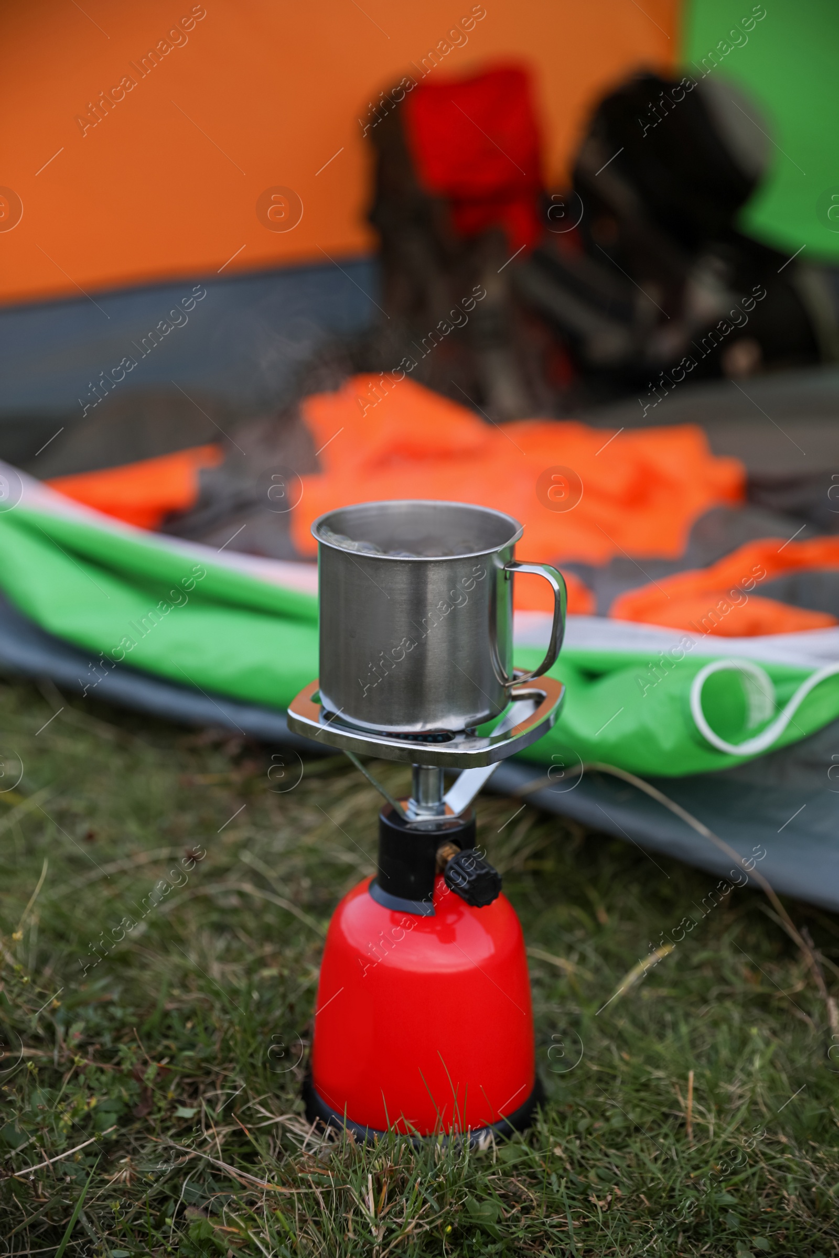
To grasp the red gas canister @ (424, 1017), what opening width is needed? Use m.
around 0.095m

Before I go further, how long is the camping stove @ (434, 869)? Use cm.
around 27.5cm

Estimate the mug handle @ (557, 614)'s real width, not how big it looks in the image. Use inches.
around 1.1in

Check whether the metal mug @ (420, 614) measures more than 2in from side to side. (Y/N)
Y

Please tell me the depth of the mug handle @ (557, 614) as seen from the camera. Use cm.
around 63.4cm

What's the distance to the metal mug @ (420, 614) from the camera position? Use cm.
around 59.8cm

